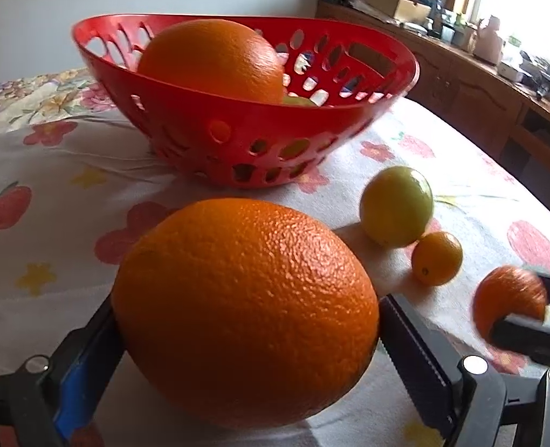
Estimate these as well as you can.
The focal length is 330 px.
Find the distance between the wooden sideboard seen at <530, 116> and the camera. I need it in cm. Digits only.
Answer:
93.6
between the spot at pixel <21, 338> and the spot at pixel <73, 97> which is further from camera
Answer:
spot at pixel <73, 97>
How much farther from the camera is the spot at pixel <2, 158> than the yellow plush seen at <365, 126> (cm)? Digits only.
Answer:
Yellow plush not found
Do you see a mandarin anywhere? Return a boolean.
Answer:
True
